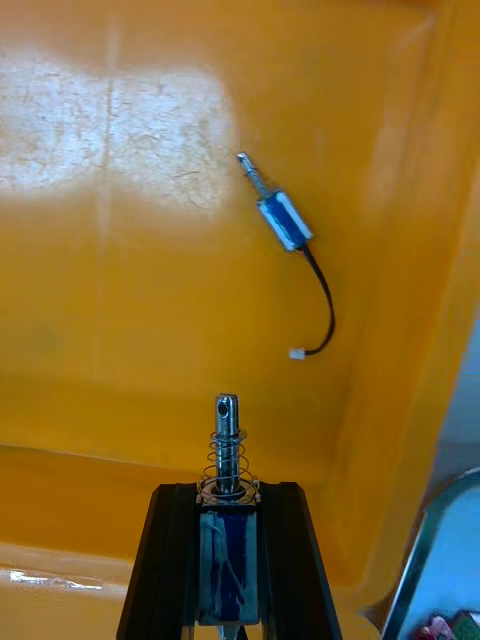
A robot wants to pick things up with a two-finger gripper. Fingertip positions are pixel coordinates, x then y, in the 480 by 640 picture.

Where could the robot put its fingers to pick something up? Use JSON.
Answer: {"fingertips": [[245, 227], [304, 184]]}

